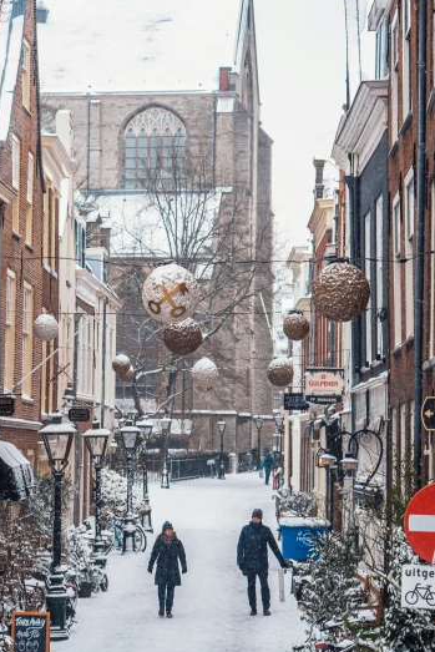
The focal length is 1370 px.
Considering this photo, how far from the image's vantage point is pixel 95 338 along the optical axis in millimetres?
42214

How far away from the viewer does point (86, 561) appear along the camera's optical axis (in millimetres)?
24397

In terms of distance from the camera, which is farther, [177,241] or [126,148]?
[126,148]

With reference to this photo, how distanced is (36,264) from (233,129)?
4699 cm

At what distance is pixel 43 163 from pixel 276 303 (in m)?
38.7

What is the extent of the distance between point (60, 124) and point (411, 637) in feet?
91.3

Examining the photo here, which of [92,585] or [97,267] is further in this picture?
[97,267]

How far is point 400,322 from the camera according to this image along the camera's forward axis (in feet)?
66.9

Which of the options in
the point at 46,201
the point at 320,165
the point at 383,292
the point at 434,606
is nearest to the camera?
the point at 434,606

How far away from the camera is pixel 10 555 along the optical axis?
65.2 feet

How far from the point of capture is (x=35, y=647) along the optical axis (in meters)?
16.3

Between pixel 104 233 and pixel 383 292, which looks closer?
pixel 383 292

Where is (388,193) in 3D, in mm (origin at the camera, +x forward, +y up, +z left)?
(22192, 2121, -2744)

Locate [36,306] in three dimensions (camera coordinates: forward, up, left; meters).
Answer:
(30.34, 0.44, 4.01)

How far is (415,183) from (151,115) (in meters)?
60.6

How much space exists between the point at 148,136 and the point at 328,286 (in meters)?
63.0

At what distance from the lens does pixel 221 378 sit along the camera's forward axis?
2730 inches

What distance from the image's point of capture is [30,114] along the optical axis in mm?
29602

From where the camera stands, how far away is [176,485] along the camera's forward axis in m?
56.0

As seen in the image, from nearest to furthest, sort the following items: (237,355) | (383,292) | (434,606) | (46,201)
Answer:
(434,606) → (383,292) → (46,201) → (237,355)

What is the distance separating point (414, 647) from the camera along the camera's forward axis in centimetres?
1081

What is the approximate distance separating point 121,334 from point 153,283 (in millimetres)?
50327

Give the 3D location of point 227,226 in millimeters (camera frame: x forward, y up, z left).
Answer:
(61874, 4484, -445)
